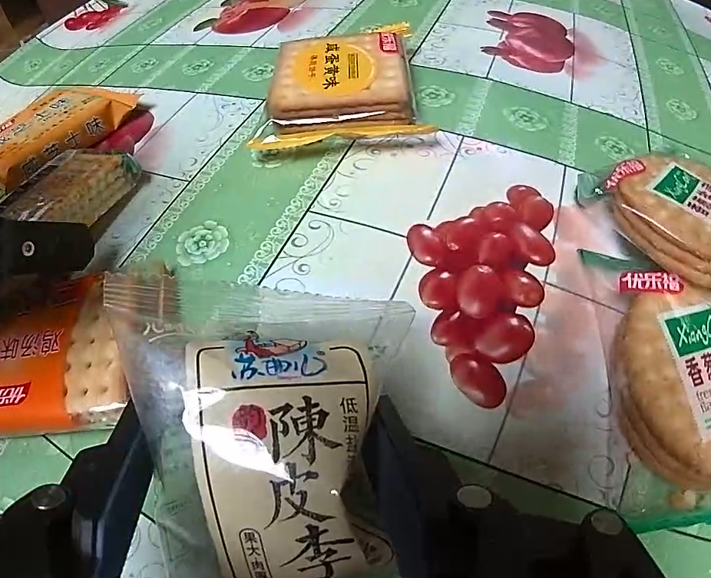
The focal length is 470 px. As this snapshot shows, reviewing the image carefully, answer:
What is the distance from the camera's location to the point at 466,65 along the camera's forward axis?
24.0cm

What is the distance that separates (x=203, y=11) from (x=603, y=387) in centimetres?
37.3

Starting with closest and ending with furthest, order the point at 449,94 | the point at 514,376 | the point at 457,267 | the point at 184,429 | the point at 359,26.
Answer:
1. the point at 184,429
2. the point at 514,376
3. the point at 457,267
4. the point at 449,94
5. the point at 359,26

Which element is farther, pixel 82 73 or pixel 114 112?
pixel 82 73

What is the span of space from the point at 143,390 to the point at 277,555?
0.046 meters

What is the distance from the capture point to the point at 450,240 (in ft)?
0.554

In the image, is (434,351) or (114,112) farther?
(114,112)

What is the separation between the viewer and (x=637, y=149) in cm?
19.7

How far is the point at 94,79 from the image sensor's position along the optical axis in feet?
0.904

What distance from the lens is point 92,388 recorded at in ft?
0.401

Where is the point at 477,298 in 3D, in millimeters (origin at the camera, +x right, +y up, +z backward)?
(41, -3, -155)

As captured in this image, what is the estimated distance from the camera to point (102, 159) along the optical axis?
0.181 m

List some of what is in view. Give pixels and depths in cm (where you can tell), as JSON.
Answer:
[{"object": "clear plum-candy packet", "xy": [271, 454]}, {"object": "orange cracker pack", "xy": [26, 369], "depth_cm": 12.5}]

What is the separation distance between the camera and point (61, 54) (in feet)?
1.055

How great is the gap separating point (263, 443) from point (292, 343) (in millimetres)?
22

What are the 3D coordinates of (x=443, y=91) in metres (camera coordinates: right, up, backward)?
(0.048, 0.099, -0.225)

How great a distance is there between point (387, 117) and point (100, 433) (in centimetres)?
17.0

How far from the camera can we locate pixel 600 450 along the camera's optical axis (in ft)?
0.405
